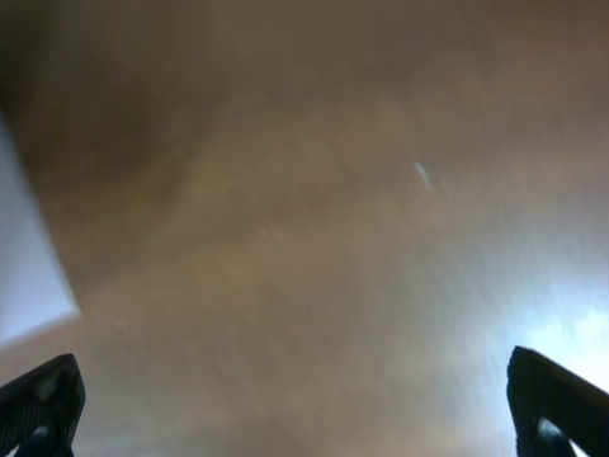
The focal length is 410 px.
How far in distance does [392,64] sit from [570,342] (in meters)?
0.205

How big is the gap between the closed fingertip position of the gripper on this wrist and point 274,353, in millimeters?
190

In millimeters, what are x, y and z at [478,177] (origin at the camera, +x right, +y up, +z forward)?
(107, 32, 259)

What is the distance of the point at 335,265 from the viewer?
269 mm

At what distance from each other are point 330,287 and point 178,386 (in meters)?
0.128

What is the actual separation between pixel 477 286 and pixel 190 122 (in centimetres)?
21.1

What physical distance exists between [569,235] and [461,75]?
11.8cm

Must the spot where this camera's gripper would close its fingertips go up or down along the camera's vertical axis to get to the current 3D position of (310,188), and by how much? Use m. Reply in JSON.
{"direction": "up", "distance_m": 0.060}

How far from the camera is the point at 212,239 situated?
0.272m

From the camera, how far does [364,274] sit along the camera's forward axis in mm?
269

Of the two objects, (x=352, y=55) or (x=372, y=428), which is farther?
(x=372, y=428)

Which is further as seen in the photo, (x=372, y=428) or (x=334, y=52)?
(x=372, y=428)

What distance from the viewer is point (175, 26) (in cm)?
26.0

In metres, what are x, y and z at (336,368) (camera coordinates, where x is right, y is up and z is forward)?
(0.021, -0.093, 0.276)

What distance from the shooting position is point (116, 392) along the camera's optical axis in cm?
28.7

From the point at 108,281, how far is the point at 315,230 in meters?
0.148

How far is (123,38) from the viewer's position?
0.860 ft

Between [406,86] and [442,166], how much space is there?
2.12 inches

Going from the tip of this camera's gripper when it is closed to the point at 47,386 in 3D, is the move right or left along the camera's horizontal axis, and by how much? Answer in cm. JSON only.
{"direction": "left", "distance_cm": 4.4}

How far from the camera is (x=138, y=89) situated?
0.265m

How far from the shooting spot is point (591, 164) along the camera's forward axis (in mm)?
255

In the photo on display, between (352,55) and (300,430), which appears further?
(300,430)

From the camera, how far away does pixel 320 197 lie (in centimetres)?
26.6

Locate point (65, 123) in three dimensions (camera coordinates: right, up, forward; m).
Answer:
(-0.163, 0.071, 0.270)

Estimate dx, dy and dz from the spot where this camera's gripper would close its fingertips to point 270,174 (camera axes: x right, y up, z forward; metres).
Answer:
(-0.016, 0.069, 0.171)
